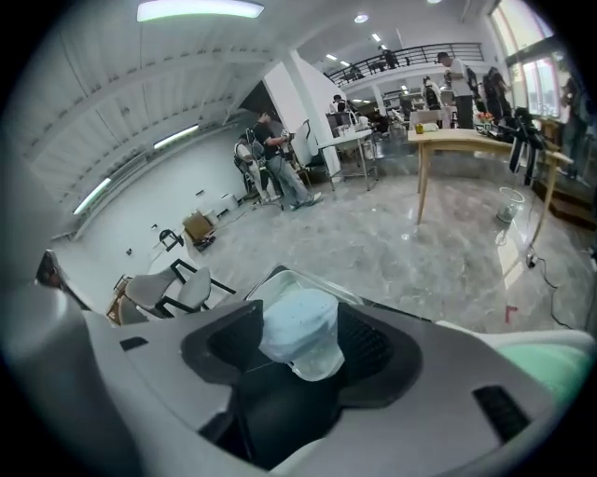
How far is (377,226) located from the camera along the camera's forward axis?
121.9cm

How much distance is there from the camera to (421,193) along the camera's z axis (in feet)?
3.002

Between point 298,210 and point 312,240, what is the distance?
886mm

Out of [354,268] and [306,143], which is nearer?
[354,268]

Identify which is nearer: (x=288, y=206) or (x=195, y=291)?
(x=195, y=291)

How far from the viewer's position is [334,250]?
1223 millimetres

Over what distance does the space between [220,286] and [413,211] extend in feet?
6.606

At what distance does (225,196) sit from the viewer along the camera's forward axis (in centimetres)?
421.2

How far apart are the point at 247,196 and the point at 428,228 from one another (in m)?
4.863

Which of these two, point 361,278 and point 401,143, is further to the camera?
point 401,143

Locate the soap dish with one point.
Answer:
[266, 281]

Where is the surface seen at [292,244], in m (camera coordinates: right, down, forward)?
(-0.078, 0.108, 1.545)

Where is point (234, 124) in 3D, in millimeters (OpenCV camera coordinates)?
(-2124, -3632, 3613)

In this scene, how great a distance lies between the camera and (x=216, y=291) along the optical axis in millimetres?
1245

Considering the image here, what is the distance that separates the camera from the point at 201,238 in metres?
3.180

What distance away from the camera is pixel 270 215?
2.511 m

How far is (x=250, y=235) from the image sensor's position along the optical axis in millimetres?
2205

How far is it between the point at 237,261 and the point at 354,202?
5.637 ft
